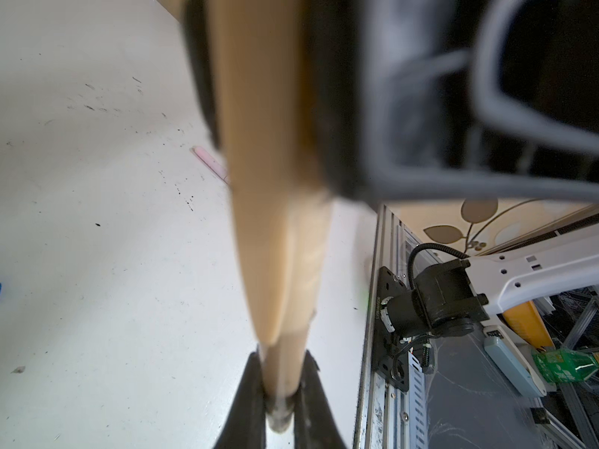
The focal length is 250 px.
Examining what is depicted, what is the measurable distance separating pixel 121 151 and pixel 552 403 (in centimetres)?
108.6

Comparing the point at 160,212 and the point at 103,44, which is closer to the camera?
the point at 160,212

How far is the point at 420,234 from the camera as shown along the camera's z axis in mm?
713

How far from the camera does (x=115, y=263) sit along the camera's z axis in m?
0.234

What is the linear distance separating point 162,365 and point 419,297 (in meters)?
0.357

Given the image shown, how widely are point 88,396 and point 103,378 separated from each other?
13mm

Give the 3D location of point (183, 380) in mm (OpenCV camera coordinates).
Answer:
(-109, 136, 226)

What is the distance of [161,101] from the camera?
1.220ft

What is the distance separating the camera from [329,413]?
6.7cm

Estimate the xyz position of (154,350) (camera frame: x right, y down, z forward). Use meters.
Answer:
(-0.135, 0.109, 0.223)

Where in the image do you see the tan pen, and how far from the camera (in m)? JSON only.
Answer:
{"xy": [285, 361], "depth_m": 0.072}

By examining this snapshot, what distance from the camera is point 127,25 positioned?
409 millimetres

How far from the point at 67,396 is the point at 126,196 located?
7.08 inches

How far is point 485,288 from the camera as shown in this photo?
34.6 cm

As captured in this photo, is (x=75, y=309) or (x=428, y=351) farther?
(x=428, y=351)

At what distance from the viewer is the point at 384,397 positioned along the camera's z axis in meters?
0.366

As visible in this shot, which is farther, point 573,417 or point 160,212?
point 573,417

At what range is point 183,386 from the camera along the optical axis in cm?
22.4
